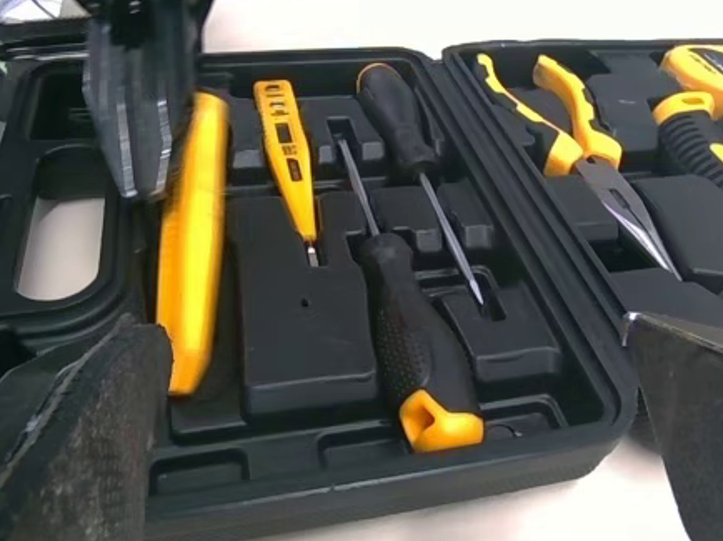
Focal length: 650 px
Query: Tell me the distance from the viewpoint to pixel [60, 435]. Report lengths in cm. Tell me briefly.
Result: Measured from the camera, pixel [60, 435] is 6.4cm away.
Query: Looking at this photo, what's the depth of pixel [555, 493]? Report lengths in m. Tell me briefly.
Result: The z-distance from the camera to pixel [555, 493] is 0.182m.
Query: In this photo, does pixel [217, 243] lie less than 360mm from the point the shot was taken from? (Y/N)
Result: Y
